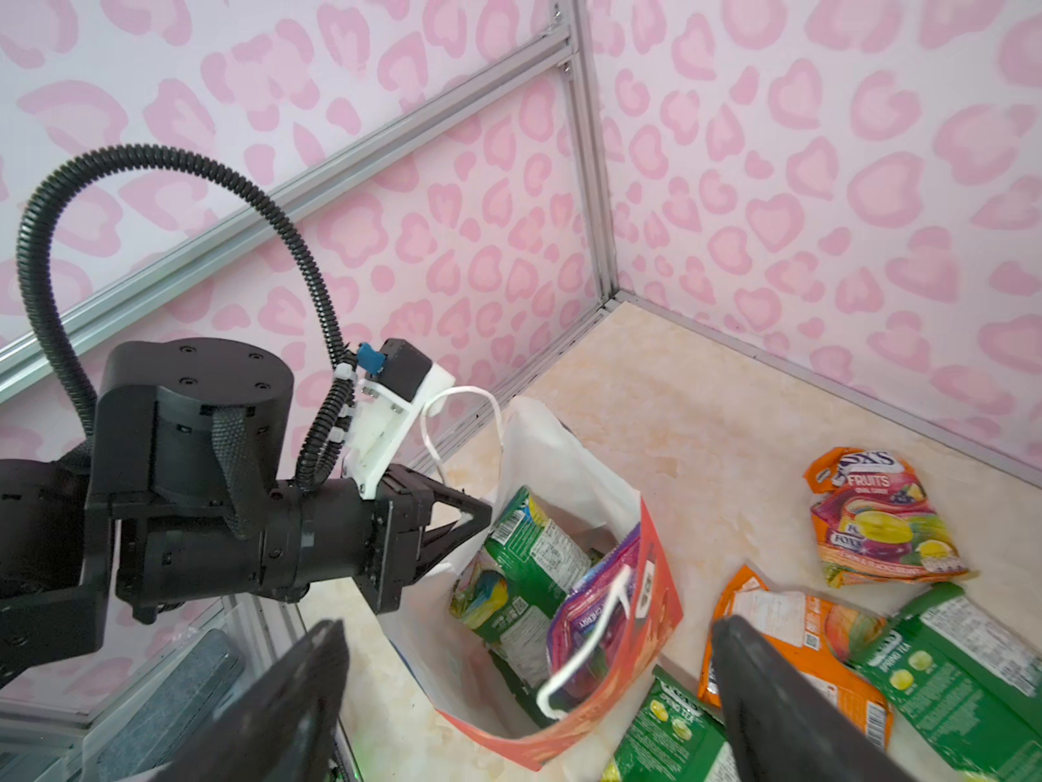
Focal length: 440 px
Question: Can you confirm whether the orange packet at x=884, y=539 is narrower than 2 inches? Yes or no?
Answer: no

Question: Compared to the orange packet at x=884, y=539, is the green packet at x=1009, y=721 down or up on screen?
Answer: down

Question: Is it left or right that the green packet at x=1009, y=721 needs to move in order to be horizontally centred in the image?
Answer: left

